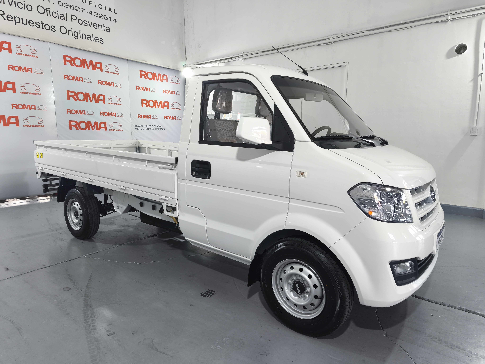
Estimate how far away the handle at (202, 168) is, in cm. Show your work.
Edge pixels: (190, 169), (210, 169)
Real size ≈ 15.0 cm
Size in pixels = 210 − 190 = 20 px
Focal length ≈ 320 px
Distance = focal length × real size / size in pixels = 320 × 15.0 / 20 = 240.0 cm
